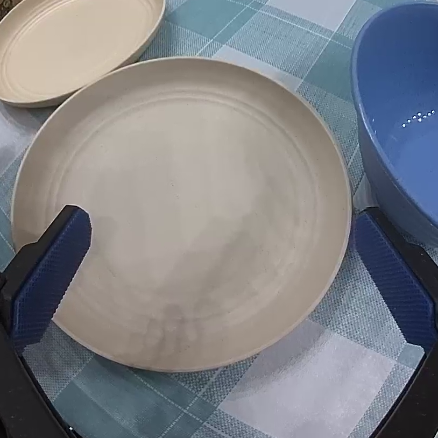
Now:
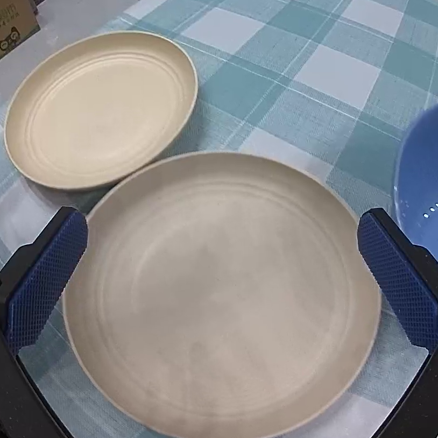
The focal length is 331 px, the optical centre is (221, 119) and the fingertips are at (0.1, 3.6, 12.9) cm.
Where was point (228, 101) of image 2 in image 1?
[198, 23]
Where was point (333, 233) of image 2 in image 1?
[300, 142]
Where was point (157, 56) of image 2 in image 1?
out of view
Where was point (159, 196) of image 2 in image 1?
[117, 105]
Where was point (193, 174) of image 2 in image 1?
[152, 82]
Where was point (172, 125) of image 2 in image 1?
[138, 43]
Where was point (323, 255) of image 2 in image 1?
[289, 165]
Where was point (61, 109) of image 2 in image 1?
[36, 41]
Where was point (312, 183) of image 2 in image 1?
[278, 89]
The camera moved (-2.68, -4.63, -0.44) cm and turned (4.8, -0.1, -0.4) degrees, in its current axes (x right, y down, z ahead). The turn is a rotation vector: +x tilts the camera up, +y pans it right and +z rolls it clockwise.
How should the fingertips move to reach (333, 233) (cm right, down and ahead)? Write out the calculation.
Same point in image 1: (300, 142)
Lens distortion: too large to triangulate
Estimated depth: about 20.4 cm
Right of the camera: about 7.5 cm
Down from the camera: about 7.7 cm
Offset = (right, down, depth) - fingertips = (7.5, 7.7, 20.4) - (0.1, 3.6, 12.9) = (7.4, 4.1, 7.5) cm
If I closed now, would that point be between the fingertips? no
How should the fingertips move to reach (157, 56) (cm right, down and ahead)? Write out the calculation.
Same point in image 1: out of view, so can't triangulate
Estimated depth: about 33.7 cm
Right of the camera: about -6.7 cm
Down from the camera: about -6.6 cm
Offset = (right, down, depth) - fingertips = (-6.7, -6.6, 33.7) - (0.1, 3.6, 12.9) = (-6.8, -10.2, 20.8) cm
If I closed now, would that point be between the fingertips? no
